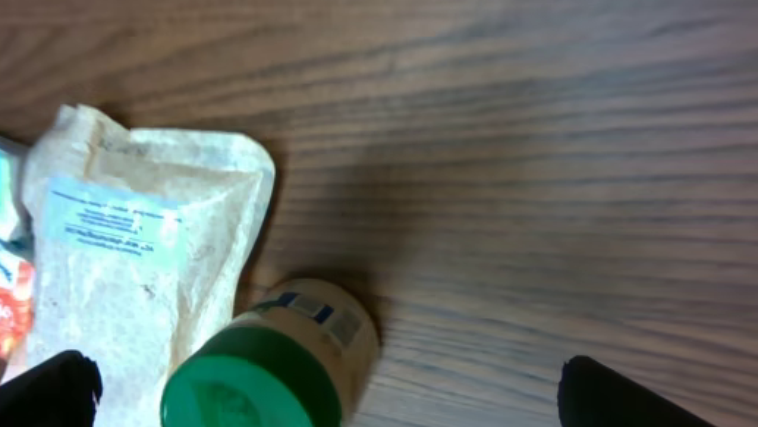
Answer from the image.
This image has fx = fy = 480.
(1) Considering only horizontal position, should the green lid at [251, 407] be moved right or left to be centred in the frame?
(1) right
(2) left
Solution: 1
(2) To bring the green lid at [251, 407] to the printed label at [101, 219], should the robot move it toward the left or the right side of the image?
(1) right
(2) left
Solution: 2
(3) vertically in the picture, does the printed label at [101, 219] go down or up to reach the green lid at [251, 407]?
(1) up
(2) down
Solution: 2
